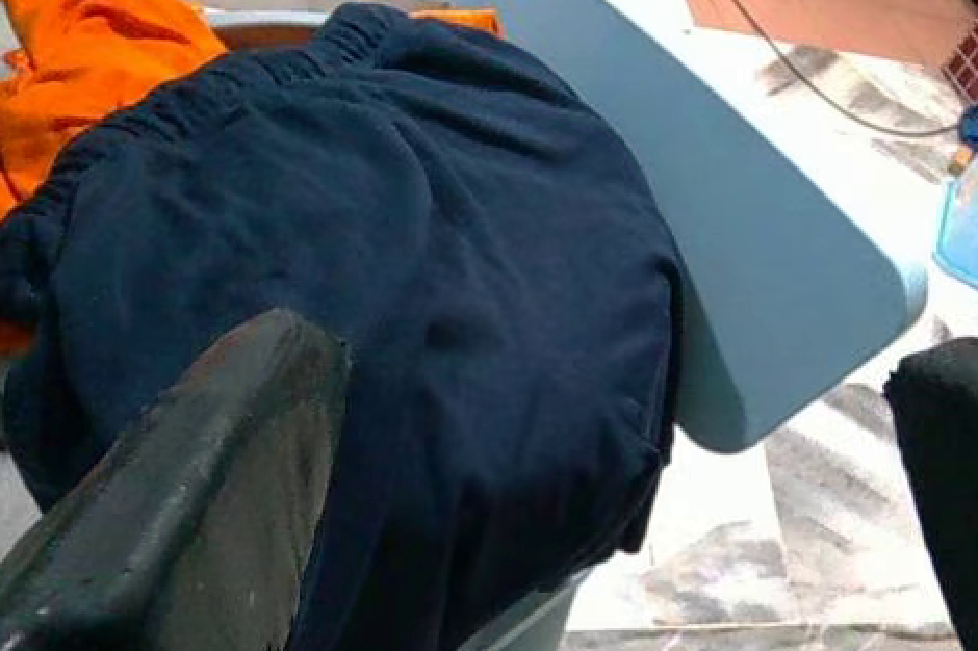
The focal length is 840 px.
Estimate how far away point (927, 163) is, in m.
1.734
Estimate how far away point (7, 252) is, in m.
0.304
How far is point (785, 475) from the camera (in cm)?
114.7
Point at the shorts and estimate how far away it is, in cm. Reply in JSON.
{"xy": [371, 306], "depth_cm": 33.0}
